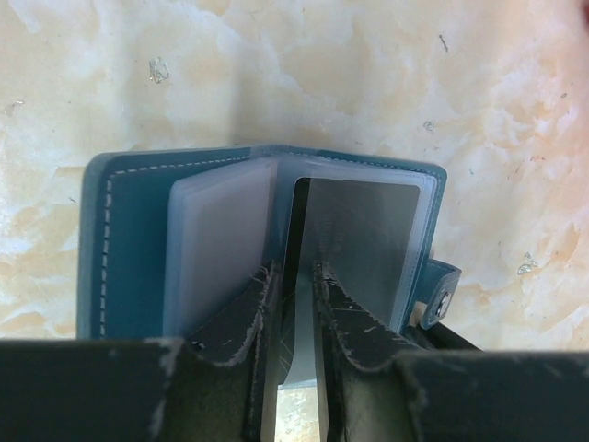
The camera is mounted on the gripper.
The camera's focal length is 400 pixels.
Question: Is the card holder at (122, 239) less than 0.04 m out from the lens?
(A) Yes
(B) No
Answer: B

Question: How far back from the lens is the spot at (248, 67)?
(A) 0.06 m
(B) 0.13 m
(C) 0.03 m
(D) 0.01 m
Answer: B

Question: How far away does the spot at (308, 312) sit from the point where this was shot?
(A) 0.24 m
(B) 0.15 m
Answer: B

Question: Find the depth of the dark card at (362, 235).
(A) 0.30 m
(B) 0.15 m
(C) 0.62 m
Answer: B

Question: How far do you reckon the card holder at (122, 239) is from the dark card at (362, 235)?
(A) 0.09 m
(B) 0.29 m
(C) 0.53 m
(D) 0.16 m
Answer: A

